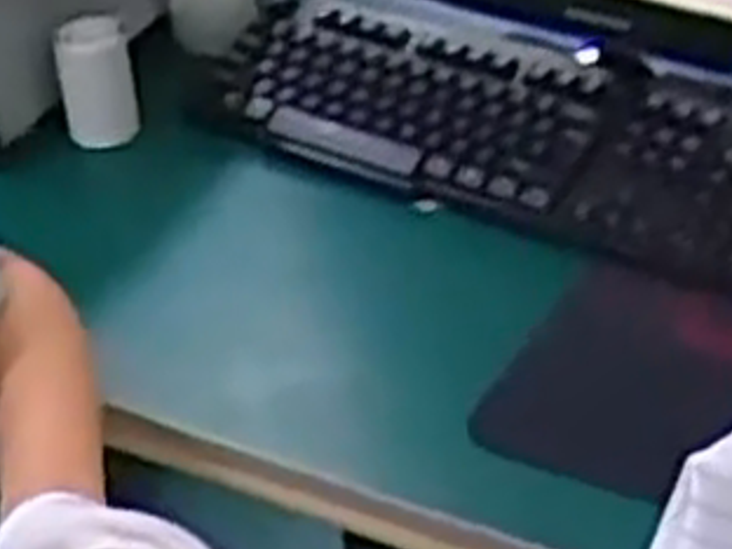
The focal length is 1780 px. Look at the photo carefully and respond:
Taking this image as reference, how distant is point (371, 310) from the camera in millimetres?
1049

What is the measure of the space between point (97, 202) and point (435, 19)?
9.99 inches

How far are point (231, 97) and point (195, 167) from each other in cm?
5.4

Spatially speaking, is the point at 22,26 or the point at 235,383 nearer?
the point at 235,383

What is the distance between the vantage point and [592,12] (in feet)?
3.75

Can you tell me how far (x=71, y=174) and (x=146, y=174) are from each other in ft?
0.17

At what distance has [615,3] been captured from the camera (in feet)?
3.74

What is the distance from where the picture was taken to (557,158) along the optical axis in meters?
1.11

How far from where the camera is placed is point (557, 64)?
1.15 metres

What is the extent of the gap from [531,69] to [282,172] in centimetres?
17.4

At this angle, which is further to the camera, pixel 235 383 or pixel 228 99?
pixel 228 99

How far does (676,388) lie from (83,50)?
1.443 feet

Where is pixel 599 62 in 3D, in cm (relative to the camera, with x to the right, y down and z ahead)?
(15.0, -13.6, 114.7)

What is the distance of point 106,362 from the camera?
1020 millimetres

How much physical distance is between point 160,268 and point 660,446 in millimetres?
334

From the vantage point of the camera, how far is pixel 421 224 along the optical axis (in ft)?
3.66

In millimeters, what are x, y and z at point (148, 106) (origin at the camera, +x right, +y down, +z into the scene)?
(-144, -111, 1198)

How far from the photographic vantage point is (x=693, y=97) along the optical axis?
1.11m

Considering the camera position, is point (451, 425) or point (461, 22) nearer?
point (451, 425)

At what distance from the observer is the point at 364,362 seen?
3.313ft

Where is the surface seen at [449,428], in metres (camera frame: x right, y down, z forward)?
(0.046, 0.084, 0.975)
